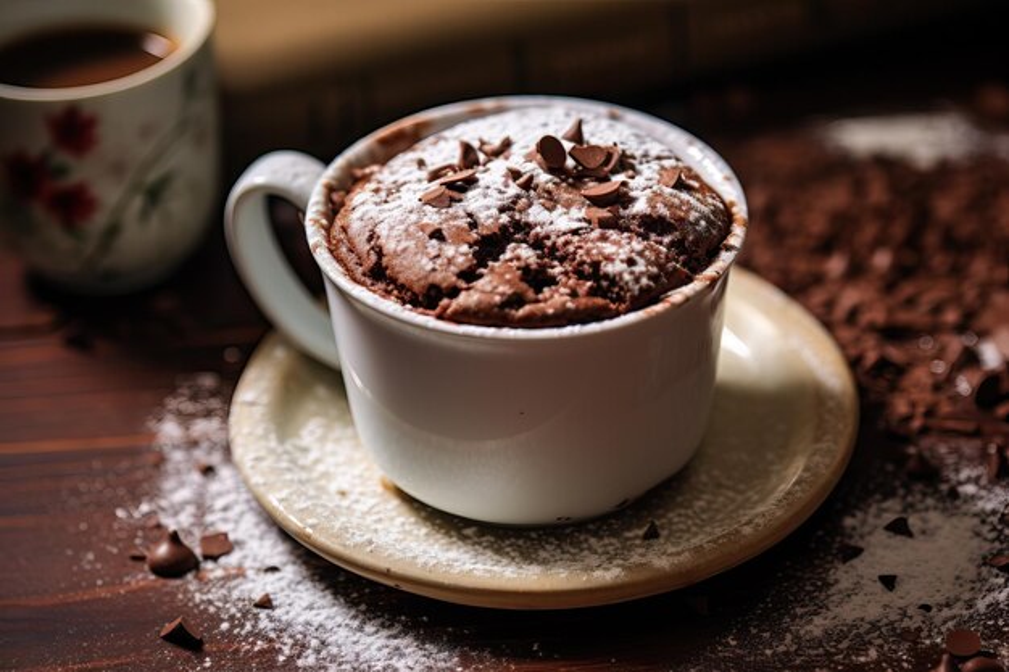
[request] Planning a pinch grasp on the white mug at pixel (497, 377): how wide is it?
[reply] 9.2 cm
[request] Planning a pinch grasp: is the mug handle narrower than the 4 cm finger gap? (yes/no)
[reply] yes
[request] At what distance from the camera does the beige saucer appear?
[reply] 41.3 cm
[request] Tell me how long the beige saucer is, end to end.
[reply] 13.5 cm
